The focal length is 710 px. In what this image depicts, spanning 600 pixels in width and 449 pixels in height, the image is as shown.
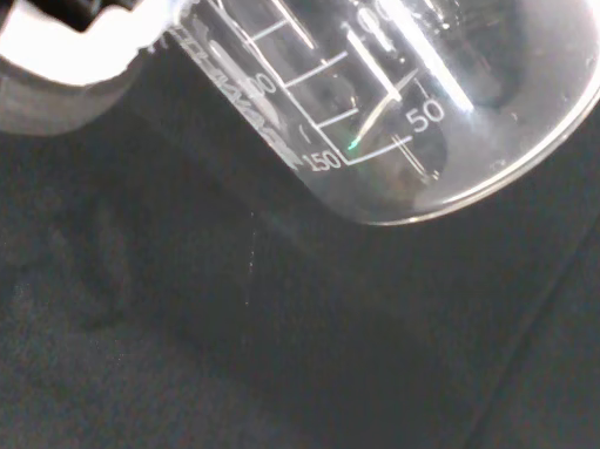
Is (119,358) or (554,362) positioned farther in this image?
(554,362)

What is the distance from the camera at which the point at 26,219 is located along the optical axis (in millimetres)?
244

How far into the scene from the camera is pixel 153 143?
0.26 metres

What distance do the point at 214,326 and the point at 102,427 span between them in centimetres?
5.5

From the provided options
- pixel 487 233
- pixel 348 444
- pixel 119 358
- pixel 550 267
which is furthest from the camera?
pixel 550 267

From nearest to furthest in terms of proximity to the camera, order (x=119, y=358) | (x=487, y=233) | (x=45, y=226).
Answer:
(x=45, y=226) → (x=119, y=358) → (x=487, y=233)

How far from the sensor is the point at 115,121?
0.25 meters

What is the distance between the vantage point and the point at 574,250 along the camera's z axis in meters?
0.38

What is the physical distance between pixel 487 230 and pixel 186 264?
0.507 feet

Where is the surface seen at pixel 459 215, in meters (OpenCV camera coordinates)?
(0.075, -0.004, 0.340)

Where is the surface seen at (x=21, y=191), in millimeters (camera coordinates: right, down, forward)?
(-94, -11, 242)

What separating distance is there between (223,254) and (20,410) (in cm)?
9.2

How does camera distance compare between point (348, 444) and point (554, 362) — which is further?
point (554, 362)

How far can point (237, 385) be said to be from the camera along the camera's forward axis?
0.966 feet

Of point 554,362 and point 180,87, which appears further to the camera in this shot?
point 554,362

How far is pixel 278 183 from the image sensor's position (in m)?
0.29

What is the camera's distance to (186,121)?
0.27 meters

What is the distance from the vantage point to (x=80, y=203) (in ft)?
0.83

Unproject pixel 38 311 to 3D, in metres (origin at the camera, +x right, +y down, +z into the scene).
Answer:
(-0.092, 0.030, 0.250)

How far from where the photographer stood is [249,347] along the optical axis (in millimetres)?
295

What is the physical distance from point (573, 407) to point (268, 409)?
19.0 centimetres

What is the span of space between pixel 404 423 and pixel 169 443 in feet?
0.38

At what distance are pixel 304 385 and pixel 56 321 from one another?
0.11 metres
